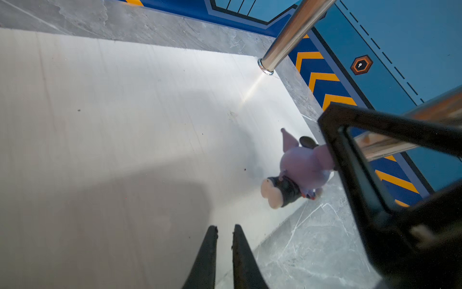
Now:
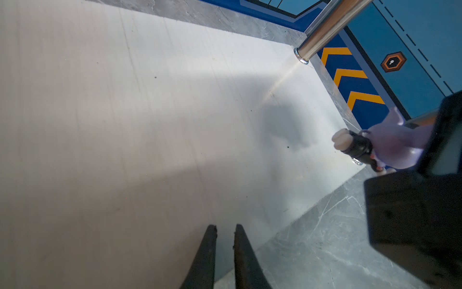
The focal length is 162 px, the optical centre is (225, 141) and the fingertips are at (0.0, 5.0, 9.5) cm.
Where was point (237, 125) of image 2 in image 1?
[184, 152]
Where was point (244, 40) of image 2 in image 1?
[199, 55]
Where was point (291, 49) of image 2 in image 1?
[255, 61]
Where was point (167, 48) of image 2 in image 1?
[99, 74]
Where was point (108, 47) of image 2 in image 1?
[15, 80]
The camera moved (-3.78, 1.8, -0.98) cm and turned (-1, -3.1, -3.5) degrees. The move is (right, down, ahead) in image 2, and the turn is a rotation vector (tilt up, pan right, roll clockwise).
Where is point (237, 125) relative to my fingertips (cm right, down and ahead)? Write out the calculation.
Same point in image 1: (184, 152)
Lens distortion: small
With the camera's turn undone = (184, 152) rotated by (1, 3.1, 3.5) degrees = (193, 147)
Shift in x = 193 − 237 = -44 px
Pixels from centre = 193 − 225 = -32 px
Depth = (focal length × move right − pixels from centre × move ahead) / shift = (162 × (-3.78) − (-32) × (-0.98)) / (-44) = (-612.36 − 31.36) / (-44) = -643.72 / (-44) = 14.6 cm
Right of the camera = (x − centre x) × depth / focal length = (237 − 225) × 14.6 / 162 = 1.1 cm
Down from the camera = (y − centre y) × depth / focal length = (125 − 141) × 14.6 / 162 = -1.4 cm
Offset = (right, down, depth) − fingertips = (1.1, -1.4, 14.6) − (0.0, 5.0, 9.5) = (1.1, -6.4, 5.1) cm
Between the fingers? no
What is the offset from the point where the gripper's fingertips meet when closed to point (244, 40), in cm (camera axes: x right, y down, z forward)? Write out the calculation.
Same point in image 1: (199, 55)
Lens distortion: small
With the camera's turn undone = (199, 55) rotated by (1, 3.1, 3.5) degrees = (213, 51)
Shift in x = 213 − 244 = -31 px
Pixels from centre = 213 − 225 = -12 px
Depth = (focal length × move right − pixels from centre × move ahead) / shift = (162 × (-3.78) − (-12) × (-0.98)) / (-31) = (-612.36 − 11.76) / (-31) = -624.12 / (-31) = 20.1 cm
Right of the camera ≈ 2.3 cm
Down from the camera ≈ -11.8 cm
Offset = (right, down, depth) − fingertips = (2.3, -11.8, 20.1) − (0.0, 5.0, 9.5) = (2.3, -16.8, 10.6) cm
Between the fingers? no
